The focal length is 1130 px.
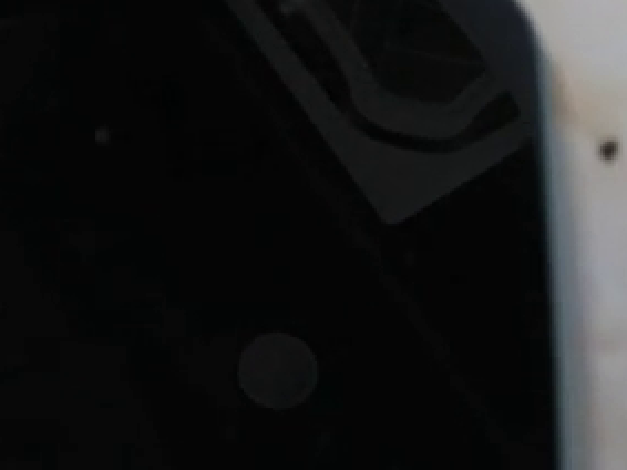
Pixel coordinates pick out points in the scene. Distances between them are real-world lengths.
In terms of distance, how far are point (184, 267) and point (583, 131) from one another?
53mm

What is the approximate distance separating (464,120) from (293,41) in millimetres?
20

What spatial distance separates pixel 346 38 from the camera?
124 mm

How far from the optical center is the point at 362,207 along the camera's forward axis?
4.59 inches

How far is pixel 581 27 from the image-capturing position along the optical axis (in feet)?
0.46

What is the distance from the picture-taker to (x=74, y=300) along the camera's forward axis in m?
0.11

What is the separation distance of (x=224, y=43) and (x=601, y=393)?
0.06 metres

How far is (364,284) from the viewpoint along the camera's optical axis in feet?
0.37

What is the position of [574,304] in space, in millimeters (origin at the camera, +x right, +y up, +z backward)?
(29, -8, -125)

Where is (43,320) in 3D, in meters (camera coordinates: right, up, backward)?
(-0.026, -0.008, -0.106)

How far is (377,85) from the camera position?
12.2 centimetres

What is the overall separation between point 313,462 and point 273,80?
1.60 inches

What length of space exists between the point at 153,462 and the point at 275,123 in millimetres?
38

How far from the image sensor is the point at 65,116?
11.5cm

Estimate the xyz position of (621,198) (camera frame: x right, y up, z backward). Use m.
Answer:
(0.036, 0.004, -0.131)

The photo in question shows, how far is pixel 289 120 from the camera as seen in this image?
119 mm

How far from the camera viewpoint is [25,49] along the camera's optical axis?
0.383ft

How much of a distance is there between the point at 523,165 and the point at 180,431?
47 mm
